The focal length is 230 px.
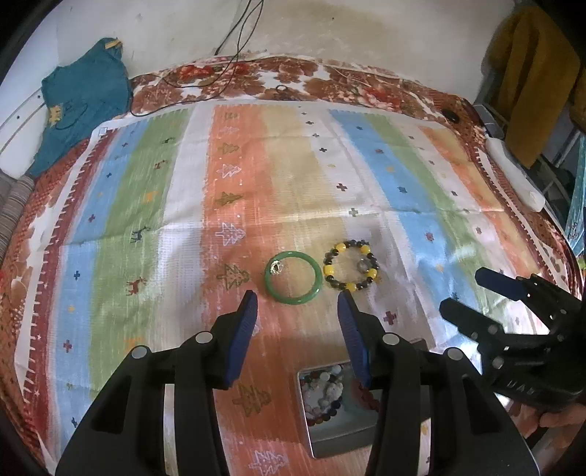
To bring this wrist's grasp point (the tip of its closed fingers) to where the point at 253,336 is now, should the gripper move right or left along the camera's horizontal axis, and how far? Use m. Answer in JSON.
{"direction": "left", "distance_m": 0.050}

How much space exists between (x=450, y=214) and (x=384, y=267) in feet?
0.814

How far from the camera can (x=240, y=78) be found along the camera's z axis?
598mm

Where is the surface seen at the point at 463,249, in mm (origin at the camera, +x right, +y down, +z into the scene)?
(332, 16, 360)

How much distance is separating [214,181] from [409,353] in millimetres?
369

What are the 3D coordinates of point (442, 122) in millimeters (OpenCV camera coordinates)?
(604, -496, 694)

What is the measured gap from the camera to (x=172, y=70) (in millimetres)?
570

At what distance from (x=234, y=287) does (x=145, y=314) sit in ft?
0.407

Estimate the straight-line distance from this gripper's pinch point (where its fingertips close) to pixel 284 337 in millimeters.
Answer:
140

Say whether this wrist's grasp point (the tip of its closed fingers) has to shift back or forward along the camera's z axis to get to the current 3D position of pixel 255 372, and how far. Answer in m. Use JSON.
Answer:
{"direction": "forward", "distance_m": 0.085}

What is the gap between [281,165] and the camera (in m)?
0.398

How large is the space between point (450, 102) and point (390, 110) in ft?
1.462

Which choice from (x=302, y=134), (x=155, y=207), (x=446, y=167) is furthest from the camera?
(x=446, y=167)

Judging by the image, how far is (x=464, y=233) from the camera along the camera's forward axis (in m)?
0.385

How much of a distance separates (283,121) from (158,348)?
0.517 metres

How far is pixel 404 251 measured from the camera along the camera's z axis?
0.332m

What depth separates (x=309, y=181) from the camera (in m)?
0.384

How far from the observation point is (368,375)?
67 millimetres

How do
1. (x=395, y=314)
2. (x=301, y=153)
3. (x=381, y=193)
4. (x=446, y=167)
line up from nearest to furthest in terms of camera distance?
(x=395, y=314)
(x=381, y=193)
(x=301, y=153)
(x=446, y=167)

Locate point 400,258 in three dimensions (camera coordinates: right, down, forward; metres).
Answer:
(0.161, 0.027, 0.324)

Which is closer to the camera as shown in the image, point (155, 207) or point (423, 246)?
point (155, 207)

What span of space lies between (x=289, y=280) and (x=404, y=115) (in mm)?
753

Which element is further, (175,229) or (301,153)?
(301,153)

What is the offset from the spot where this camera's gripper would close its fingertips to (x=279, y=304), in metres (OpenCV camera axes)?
(-0.021, 0.042, 0.137)

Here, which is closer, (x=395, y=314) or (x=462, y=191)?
(x=395, y=314)

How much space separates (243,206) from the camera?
13.27 inches

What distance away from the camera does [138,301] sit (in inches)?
9.07
